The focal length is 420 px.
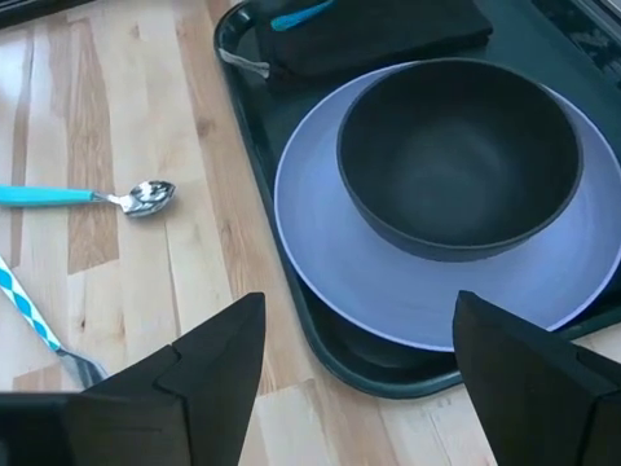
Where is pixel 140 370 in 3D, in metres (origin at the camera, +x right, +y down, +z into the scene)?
(-0.026, 0.021, 0.065)

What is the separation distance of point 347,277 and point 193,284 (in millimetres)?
124

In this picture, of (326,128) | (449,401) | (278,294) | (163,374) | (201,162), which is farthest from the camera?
(201,162)

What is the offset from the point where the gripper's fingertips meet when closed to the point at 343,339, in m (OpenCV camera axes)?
(0.010, 0.054, 0.180)

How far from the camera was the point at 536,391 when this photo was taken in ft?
0.23

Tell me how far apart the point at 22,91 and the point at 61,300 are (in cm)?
28.7

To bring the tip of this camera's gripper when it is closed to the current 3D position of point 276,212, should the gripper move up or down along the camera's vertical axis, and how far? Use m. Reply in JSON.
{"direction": "up", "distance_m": 0.034}

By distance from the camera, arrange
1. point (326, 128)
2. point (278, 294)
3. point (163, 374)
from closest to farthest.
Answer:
1. point (163, 374)
2. point (278, 294)
3. point (326, 128)

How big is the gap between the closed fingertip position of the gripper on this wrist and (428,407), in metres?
0.20

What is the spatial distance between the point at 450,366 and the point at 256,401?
0.13 meters

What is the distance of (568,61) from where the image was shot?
0.39 metres

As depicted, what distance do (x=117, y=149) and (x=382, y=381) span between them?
334 millimetres

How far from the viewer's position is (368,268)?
0.31 m

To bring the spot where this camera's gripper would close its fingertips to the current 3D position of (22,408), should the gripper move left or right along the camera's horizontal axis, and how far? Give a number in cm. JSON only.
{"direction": "left", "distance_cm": 3.7}

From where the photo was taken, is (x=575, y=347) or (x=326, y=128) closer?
(x=575, y=347)

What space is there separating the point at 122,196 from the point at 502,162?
326mm

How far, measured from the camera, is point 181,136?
0.42 meters

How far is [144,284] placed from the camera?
342 mm

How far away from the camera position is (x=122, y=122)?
0.44m

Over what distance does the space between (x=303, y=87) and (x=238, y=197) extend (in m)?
0.14

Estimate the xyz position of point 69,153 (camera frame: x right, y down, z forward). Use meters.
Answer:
(-0.243, -0.080, 0.426)

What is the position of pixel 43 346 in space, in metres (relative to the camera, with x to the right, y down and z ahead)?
(-0.208, 0.088, 0.328)

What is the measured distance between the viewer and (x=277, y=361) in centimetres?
29.8

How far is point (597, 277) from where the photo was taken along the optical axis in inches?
10.41

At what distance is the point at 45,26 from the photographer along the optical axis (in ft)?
1.78

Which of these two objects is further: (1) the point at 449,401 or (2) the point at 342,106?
(2) the point at 342,106

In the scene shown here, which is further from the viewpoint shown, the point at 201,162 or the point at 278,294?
the point at 201,162
